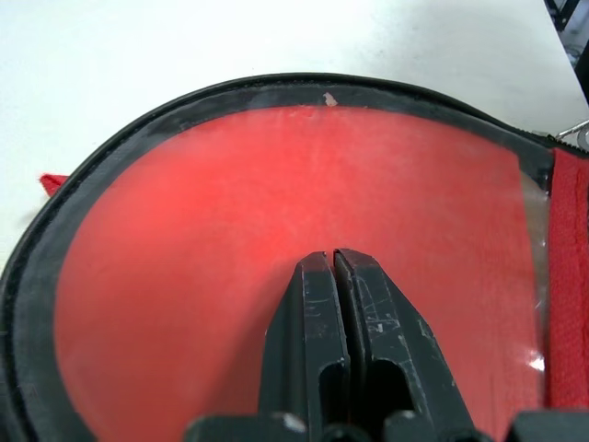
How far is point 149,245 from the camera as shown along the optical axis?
11.2cm

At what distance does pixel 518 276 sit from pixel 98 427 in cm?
11.9

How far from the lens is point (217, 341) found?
0.096m

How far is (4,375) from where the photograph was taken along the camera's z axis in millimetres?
83

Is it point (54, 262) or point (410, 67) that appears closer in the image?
point (54, 262)

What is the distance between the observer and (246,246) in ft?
0.370

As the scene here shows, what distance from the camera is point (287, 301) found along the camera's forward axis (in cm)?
7.5

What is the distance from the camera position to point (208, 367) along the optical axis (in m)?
0.093

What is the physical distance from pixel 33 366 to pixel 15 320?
0.014 meters

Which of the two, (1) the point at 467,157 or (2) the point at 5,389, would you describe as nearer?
(2) the point at 5,389

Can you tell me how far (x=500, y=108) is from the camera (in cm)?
17.2

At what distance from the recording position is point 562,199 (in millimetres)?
121

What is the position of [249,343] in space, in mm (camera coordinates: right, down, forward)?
(-12, 33, 97)

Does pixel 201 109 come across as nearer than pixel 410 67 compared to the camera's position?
Yes

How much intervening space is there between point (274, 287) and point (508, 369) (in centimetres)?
6.6

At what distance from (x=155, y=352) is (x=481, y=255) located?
0.098 metres

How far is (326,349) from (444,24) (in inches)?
9.01

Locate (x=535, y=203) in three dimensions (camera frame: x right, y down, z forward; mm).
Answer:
(83, -6, 123)

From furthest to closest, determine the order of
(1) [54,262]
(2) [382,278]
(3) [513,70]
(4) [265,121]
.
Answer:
(3) [513,70] → (4) [265,121] → (1) [54,262] → (2) [382,278]

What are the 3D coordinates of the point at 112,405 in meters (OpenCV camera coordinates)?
(-0.044, 0.044, 0.086)

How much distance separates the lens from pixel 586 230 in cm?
11.6

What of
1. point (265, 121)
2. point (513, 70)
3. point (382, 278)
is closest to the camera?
point (382, 278)

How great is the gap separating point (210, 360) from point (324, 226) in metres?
0.052
